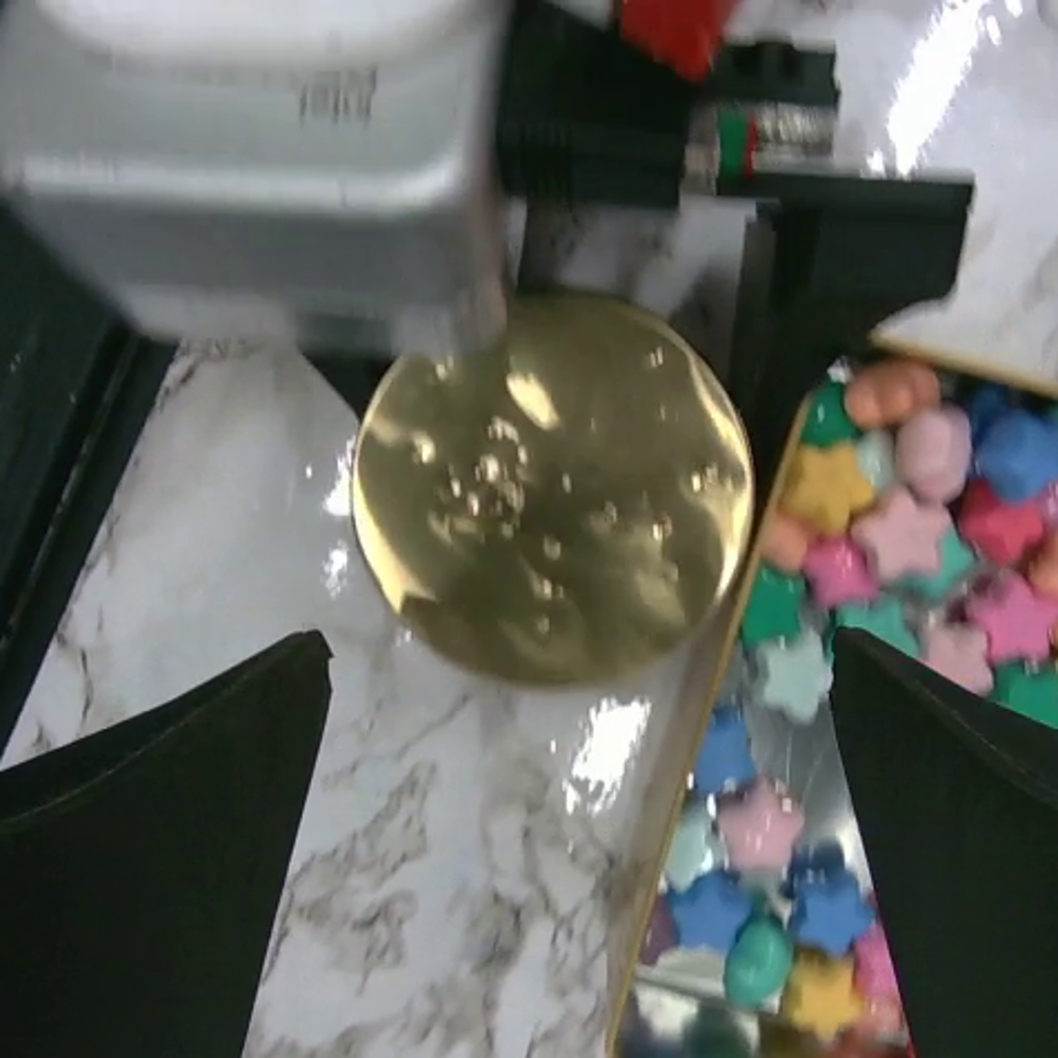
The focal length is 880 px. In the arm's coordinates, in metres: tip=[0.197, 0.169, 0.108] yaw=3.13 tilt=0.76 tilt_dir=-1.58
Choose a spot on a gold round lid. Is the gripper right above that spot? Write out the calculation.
Gold round lid: at (552, 483)
Where the gripper would land: (581, 618)
Gap right in the image ≈ -0.005 m
Gap up in the image ≈ 0.028 m
Image right, in the arm's axes = (cos(yaw), sin(yaw)) = (cos(3.13), sin(3.13)) = (-1.000, 0.012)
Image up, in the arm's axes = (-sin(yaw), cos(yaw)) = (-0.012, -1.000)
Move = gap right * image right + gap up * image up = -0.005 * (-1.000, 0.012) + 0.028 * (-0.012, -1.000) = (0.005, -0.028) m
Goal = tip + move = (0.197, 0.169) + (0.005, -0.028) = (0.202, 0.141) m
Length of the move = sqrt(0.005^2 + (-0.028)^2) = 0.028 m
Lined up (within 0.02 m)? 0.028 >= 0.02, so no
